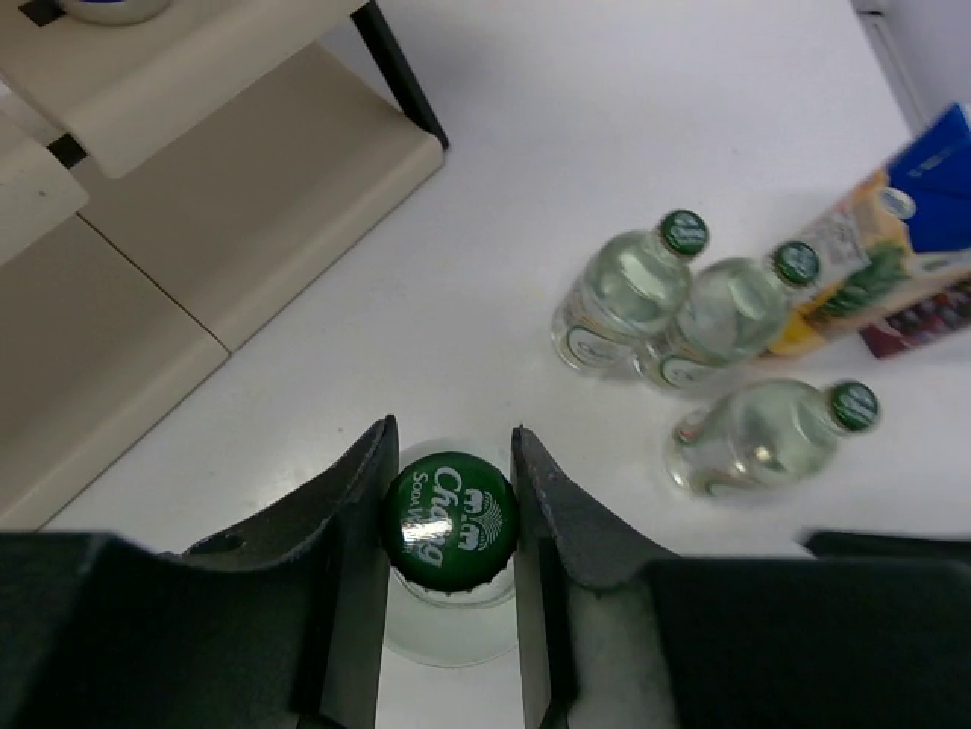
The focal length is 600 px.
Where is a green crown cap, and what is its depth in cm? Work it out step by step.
Position in the image: (449, 512)
Edge pixels: (449, 451), (449, 591)
Size in pixels = 591 - 451 = 140 px
Physical size ≈ 2.7 cm
Depth = focal length × physical size / size in pixels = 600 × 2.7 / 140 = 11.6 cm
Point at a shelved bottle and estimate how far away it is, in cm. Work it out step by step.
Position in the image: (628, 292)
Edge pixels: (590, 260), (671, 316)
Size in pixels = √((671 - 590)² + (316 - 260)²) = 98 px
Physical size ≈ 6.0 cm
Depth = focal length × physical size / size in pixels = 600 × 6.0 / 98 = 36.7 cm
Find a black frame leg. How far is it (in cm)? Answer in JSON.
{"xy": [372, 26], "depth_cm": 42.2}
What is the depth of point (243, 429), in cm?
40.7
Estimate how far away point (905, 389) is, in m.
0.509
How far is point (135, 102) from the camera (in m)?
0.217
